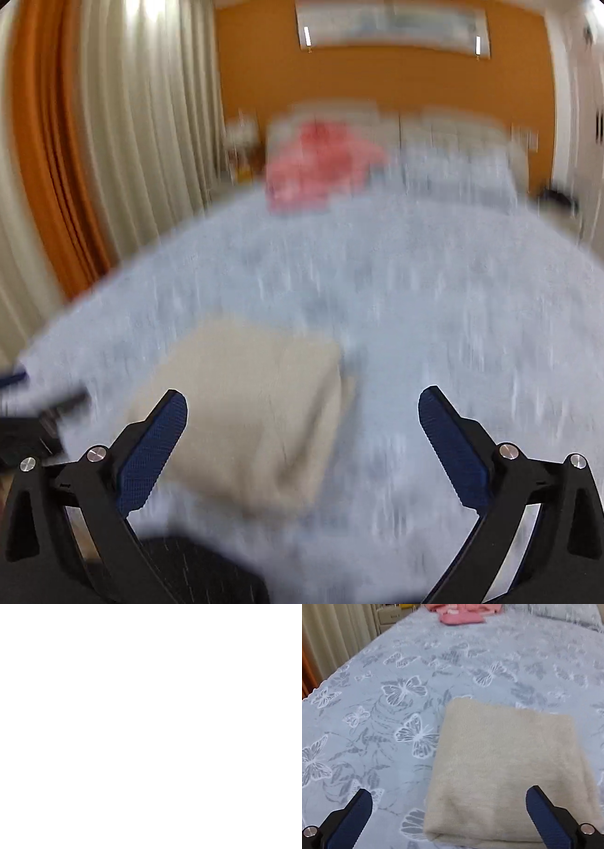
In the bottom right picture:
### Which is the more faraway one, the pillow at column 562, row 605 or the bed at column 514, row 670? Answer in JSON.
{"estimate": "pillow"}

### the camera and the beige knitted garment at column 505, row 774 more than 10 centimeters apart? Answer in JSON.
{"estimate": true}

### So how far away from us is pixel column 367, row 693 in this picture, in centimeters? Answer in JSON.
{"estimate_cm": 52.1}

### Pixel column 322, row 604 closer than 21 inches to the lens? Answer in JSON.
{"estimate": false}

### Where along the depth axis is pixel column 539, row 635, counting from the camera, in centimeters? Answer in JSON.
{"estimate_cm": 87.1}

